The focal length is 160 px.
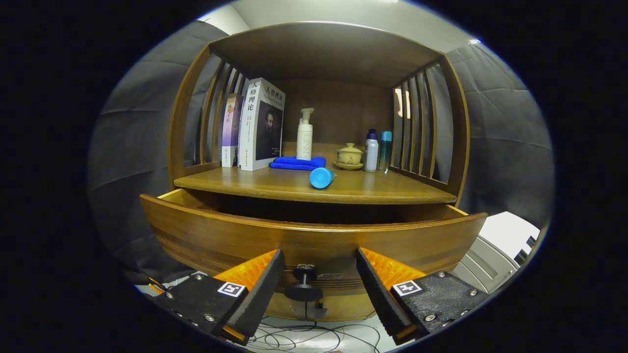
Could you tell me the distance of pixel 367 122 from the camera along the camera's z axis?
51.6 cm

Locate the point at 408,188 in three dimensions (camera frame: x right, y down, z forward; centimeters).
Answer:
(17.7, 1.3, 27.6)

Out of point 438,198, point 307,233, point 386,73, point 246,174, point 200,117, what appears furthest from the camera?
point 200,117

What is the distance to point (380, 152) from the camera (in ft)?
1.48

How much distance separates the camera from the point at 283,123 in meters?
0.52

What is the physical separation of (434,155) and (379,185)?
0.553 feet

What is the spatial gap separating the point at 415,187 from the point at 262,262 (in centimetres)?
31.1

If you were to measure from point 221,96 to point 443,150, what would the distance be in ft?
3.67

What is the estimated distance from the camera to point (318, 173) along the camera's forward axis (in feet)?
0.76

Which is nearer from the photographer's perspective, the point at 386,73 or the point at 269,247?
the point at 269,247

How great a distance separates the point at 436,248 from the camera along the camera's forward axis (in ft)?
0.46

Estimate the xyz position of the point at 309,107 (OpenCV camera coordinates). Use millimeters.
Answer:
(-28, -302, 505)

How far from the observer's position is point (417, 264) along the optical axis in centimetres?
14.5

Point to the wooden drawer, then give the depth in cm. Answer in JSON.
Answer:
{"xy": [314, 240], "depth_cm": 13.4}

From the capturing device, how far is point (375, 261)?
0.11 m

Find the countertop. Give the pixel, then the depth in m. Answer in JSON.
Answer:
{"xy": [274, 184], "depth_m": 0.250}

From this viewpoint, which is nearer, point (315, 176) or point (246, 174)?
point (315, 176)

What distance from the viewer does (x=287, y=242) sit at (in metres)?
0.13

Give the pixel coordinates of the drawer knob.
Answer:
[304, 287]

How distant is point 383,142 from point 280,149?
313 mm
